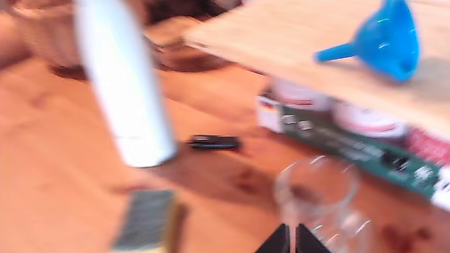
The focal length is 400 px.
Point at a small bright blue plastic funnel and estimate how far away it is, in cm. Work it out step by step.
Position in the image: (385, 42)
Opposite edges: (360, 28), (402, 80)
Size in the image = √((402 - 360)² + (80 - 28)²) = 67 px
Physical size ≈ 6.4 cm
Depth = focal length · physical size / size in the image = 400 · 6.4 / 67 = 38.2 cm
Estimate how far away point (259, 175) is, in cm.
51.4
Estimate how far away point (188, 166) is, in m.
0.54
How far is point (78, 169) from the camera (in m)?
0.55
